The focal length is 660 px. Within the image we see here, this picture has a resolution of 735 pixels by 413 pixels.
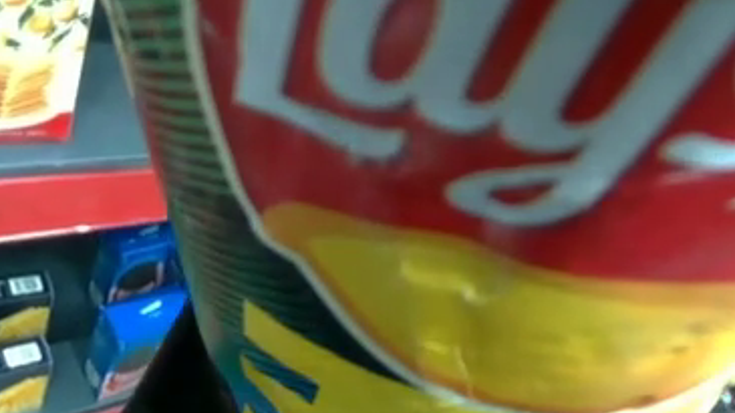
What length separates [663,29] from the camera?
3.9 centimetres

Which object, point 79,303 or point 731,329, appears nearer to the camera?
point 731,329

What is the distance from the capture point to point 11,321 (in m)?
0.673

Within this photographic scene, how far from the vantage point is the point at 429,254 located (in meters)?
0.050

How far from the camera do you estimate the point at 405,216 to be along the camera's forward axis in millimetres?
48

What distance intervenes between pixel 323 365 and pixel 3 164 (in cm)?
40.0

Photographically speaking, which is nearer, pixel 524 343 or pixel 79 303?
pixel 524 343

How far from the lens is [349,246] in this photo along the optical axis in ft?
0.168

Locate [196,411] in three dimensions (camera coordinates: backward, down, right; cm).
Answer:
(-8.3, 2.6, -2.2)

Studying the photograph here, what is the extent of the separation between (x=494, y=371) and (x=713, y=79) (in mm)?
28

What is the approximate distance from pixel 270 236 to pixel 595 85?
27 mm

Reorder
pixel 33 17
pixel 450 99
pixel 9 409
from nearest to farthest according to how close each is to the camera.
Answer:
1. pixel 450 99
2. pixel 33 17
3. pixel 9 409

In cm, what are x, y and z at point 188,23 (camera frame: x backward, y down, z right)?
(-4.6, -1.2, -1.2)

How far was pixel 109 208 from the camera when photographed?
0.446m

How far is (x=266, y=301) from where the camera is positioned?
58 mm

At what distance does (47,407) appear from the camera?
0.687 m

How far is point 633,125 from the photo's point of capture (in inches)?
1.64

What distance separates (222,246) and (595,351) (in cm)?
3.2

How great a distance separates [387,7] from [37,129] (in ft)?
1.383

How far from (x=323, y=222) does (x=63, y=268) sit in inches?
30.55

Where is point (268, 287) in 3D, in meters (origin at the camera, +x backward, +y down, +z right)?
(-0.057, 0.007, -0.008)

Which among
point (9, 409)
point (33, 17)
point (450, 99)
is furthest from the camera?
point (9, 409)

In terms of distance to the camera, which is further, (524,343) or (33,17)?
(33,17)
